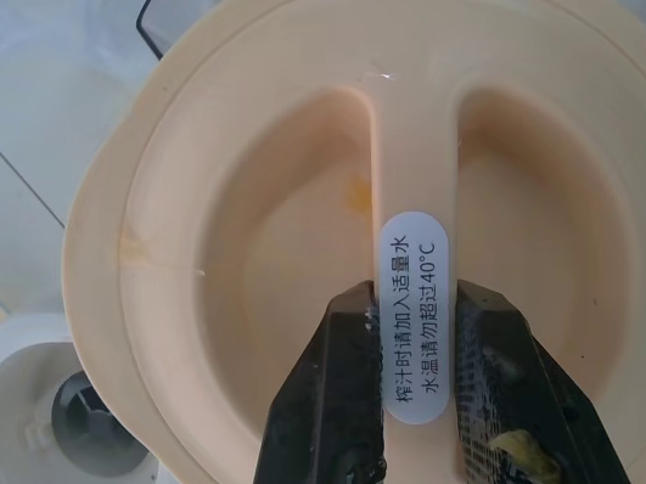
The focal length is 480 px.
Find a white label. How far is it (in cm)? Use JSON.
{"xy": [411, 242], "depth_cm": 9.0}
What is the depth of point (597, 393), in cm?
10.2
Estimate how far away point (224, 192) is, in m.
0.100
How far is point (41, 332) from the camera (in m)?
0.171
